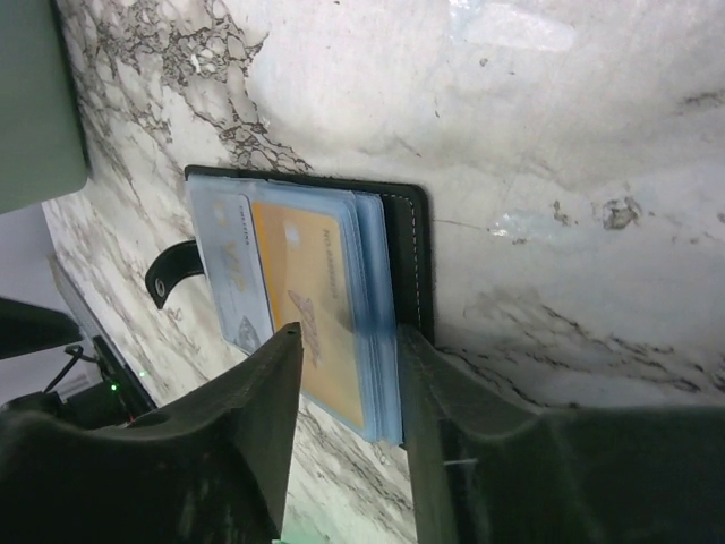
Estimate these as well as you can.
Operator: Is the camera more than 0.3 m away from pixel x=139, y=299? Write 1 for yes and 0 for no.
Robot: 1
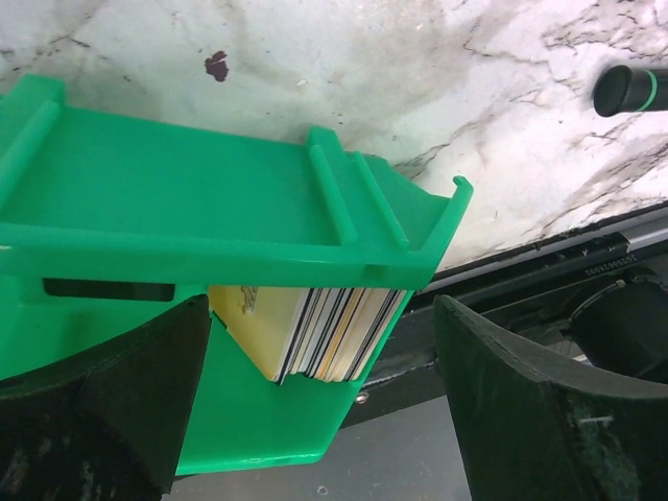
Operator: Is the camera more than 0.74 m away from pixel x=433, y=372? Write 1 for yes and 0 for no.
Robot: 0
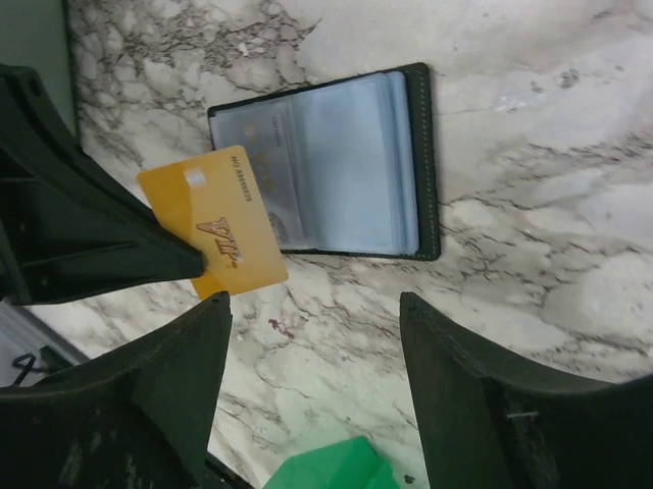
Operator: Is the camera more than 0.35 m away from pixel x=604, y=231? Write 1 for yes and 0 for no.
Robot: 0
